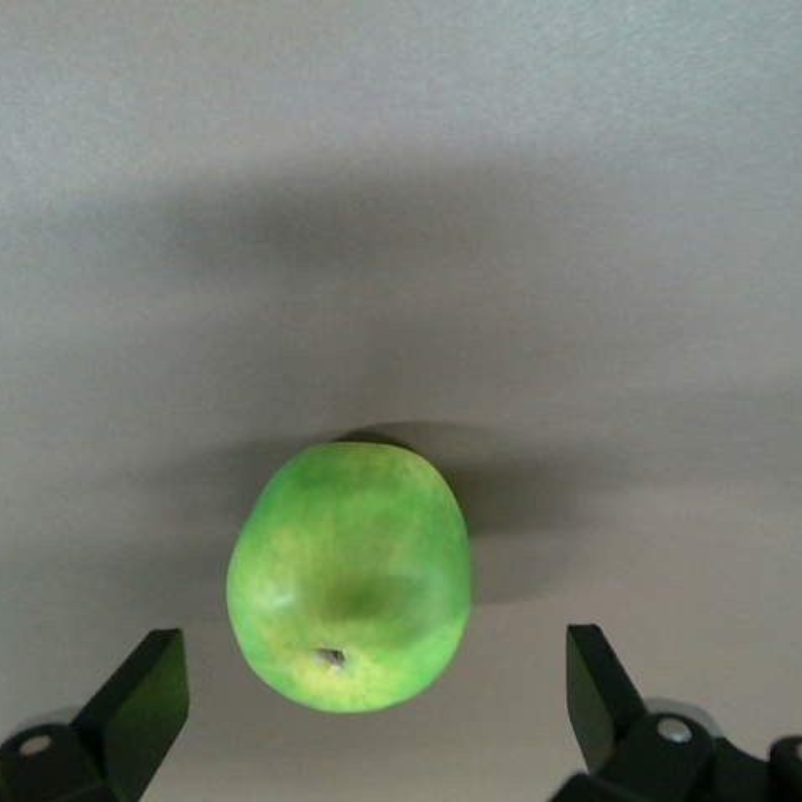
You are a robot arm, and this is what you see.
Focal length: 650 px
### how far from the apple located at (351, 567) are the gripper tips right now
approx. 2.2 cm

